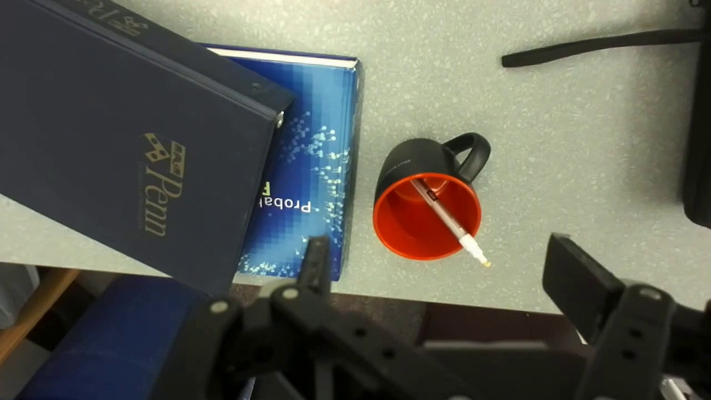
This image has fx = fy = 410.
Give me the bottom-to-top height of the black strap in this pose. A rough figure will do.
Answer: about 0.02 m
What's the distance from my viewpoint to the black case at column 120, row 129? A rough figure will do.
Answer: about 0.32 m
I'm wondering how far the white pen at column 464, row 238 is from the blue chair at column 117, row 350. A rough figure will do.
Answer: about 1.28 m
